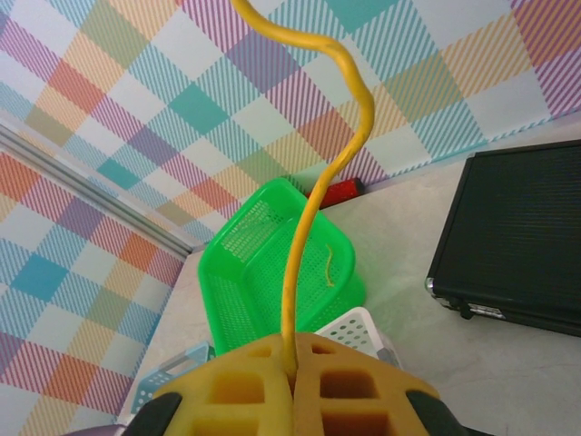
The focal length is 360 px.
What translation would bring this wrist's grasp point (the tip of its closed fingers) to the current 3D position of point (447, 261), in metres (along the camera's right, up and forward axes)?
(0.184, -0.013, 0.316)

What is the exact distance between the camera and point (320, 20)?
484 millimetres

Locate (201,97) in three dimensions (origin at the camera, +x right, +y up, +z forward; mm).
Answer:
(-153, 218, 638)

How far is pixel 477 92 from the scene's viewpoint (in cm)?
51.3

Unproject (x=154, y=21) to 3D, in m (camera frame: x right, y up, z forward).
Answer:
(-0.200, 0.300, 0.537)

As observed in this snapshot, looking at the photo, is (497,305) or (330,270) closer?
(497,305)

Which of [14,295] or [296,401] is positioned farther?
[14,295]

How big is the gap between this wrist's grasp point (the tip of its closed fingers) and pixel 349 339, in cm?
38.9

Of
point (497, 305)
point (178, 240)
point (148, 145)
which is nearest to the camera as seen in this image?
point (497, 305)

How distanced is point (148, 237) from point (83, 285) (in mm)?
220

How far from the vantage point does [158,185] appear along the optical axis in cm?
88.9

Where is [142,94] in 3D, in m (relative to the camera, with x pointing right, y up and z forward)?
(-0.267, 0.233, 0.660)

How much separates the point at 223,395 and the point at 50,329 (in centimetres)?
94.1

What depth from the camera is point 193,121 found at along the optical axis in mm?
687

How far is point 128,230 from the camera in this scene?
1.015 m

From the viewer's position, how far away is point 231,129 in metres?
0.684

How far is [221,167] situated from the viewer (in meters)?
0.781

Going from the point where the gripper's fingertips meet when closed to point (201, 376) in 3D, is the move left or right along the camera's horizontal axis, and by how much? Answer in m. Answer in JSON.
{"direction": "left", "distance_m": 0.018}

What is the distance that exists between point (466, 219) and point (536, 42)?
24.6 centimetres

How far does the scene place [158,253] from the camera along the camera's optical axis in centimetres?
106.6

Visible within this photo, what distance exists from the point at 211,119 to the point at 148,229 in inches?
19.47

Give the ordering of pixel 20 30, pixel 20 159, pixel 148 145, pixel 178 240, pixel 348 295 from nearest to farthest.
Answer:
pixel 348 295
pixel 20 30
pixel 148 145
pixel 20 159
pixel 178 240

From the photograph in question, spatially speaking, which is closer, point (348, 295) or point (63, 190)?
point (348, 295)

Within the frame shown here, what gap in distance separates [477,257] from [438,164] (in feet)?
0.897

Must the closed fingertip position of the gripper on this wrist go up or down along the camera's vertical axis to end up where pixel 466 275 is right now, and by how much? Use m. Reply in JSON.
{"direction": "down", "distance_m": 0.026}

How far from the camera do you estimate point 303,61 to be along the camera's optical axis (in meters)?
0.537

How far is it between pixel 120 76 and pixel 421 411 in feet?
2.373
